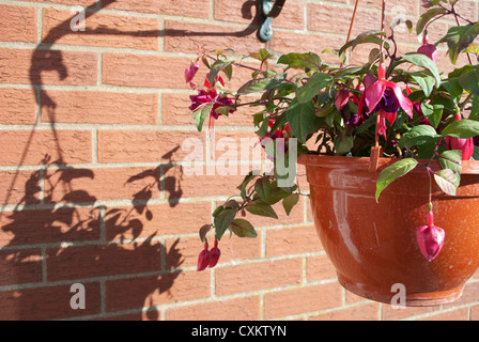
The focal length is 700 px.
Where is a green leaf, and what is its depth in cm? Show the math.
Position in the image: (365, 40)
Edges: (339, 49), (385, 33)
Size in the image = √((385 - 339)² + (49 - 33)²) = 49 px
Physical size ≈ 5.8 cm
Distance from the camera = focal length × physical size / size in the image = 700 × 5.8 / 49 = 82.9 cm
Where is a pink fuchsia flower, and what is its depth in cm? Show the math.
Position in the image: (384, 99)
Edges: (377, 67), (393, 122)
Size in the image = √((393 - 377)² + (122 - 67)²) = 57 px
Physical size ≈ 6.4 cm
Distance from the camera = focal length × physical size / size in the image = 700 × 6.4 / 57 = 78.6 cm
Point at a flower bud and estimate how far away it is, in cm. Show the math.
Position in the image: (461, 144)
Edges: (456, 115), (469, 158)
Size in the image = √((469 - 456)² + (158 - 115)²) = 45 px
Physical size ≈ 5.3 cm
Distance from the camera = focal length × physical size / size in the image = 700 × 5.3 / 45 = 82.4 cm
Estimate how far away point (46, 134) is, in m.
1.092
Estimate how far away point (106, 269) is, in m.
1.144
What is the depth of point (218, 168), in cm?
120.9
